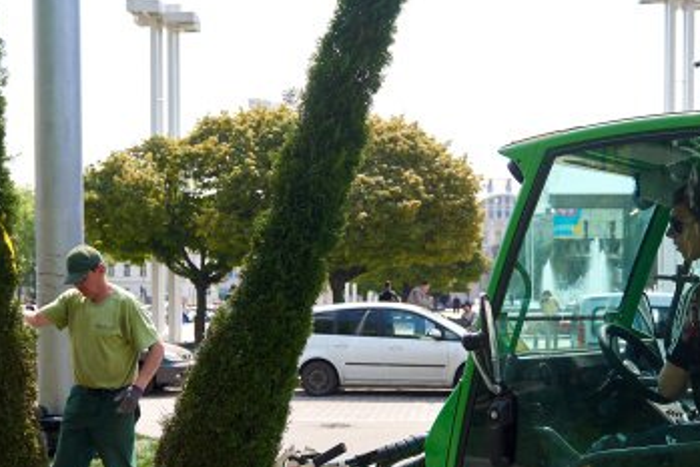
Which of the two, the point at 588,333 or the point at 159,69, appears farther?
the point at 159,69

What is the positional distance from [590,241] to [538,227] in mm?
170

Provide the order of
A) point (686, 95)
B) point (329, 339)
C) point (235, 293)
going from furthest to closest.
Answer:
point (686, 95) > point (329, 339) > point (235, 293)

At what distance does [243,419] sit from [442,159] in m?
25.2

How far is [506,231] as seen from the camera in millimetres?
3375

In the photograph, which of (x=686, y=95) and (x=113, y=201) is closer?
(x=113, y=201)

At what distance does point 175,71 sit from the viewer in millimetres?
39731

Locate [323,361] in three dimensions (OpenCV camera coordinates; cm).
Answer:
(-43, 214, 1768)

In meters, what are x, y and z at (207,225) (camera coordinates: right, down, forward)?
(-3.66, -0.18, 27.67)

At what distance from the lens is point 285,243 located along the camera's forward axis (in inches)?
204

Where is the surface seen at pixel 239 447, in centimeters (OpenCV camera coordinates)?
(-54, 105, 517)

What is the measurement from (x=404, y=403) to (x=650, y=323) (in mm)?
13337

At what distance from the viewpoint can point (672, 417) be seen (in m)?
3.12

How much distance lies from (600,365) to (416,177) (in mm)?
25430

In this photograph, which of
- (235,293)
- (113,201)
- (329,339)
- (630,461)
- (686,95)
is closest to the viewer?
(630,461)

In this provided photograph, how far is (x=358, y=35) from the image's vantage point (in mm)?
5140

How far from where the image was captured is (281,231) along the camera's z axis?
17.0 ft

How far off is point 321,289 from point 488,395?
2166 millimetres

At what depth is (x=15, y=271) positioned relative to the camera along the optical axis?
18.9 feet

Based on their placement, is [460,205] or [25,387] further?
[460,205]

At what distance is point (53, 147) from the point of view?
8.27m

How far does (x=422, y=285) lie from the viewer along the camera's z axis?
47274mm

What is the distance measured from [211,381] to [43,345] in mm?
3481
